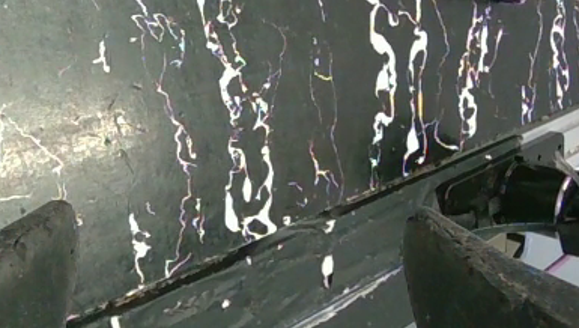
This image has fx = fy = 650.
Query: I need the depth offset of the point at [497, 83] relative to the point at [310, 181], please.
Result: About 0.139 metres further away.
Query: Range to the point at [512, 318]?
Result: 0.092 metres.
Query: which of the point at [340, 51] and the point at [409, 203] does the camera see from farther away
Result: The point at [409, 203] lies farther out.
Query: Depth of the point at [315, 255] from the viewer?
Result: 0.462 metres, roughly.
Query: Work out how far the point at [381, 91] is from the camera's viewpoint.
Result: It's about 0.478 metres away.
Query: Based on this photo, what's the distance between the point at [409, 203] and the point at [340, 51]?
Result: About 0.148 metres.
